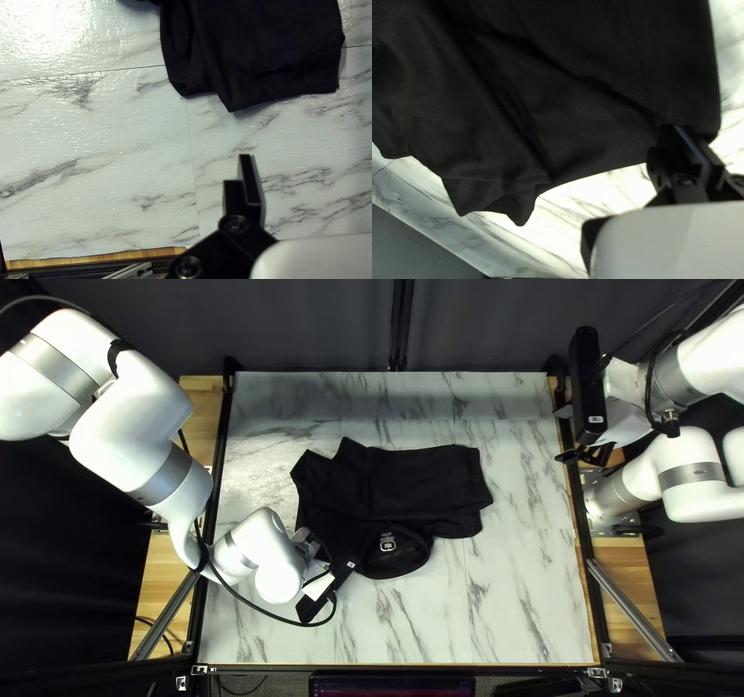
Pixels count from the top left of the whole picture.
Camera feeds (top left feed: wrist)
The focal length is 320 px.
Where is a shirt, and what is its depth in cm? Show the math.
Pixel: (265, 50)
Opposite edges: (163, 53), (340, 53)
Size in the image = 340 - 163 = 177 px
Real size ≈ 24.8 cm
Distance from the camera = focal length · real size / size in the image = 320 · 24.8 / 177 = 44.8 cm
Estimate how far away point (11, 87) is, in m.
0.457
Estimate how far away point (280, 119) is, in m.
0.468
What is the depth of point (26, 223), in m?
0.488
